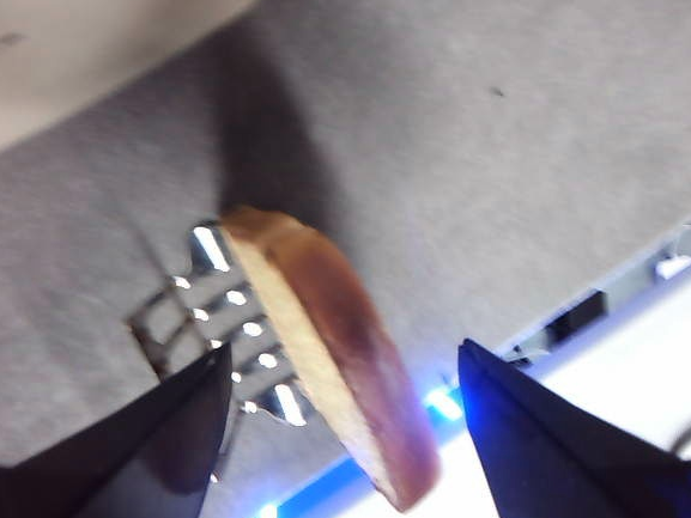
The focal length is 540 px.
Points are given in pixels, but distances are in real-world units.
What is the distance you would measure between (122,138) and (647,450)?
0.262 m

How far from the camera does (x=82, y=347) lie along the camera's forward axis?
276 mm

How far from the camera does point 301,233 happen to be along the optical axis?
0.550ft

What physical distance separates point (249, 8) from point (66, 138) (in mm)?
109

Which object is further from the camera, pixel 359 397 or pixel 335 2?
pixel 335 2

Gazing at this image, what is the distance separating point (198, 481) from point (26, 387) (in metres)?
0.229

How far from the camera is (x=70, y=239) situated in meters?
0.269

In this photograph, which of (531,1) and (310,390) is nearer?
(310,390)

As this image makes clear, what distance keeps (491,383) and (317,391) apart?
12.5cm

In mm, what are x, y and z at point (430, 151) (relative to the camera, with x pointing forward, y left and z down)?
(295, -46, -59)

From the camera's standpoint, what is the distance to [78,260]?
27.1 centimetres

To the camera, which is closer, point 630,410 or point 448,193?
point 448,193

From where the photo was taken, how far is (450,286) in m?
0.307

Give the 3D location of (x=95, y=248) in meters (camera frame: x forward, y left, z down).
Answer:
(0.271, 0.124, -0.005)

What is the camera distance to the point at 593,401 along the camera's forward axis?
338 mm

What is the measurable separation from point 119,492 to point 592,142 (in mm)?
311

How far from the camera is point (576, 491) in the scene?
0.067m

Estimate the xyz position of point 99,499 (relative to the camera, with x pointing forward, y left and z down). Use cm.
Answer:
(6.3, 2.8, 2.7)

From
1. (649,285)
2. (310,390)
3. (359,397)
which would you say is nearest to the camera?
(359,397)

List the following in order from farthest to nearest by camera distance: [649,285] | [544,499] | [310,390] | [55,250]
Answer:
[649,285] > [55,250] > [310,390] > [544,499]

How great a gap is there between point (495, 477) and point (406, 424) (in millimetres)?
69

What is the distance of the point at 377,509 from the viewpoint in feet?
1.051

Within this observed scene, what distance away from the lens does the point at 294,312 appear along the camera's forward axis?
16.9 centimetres
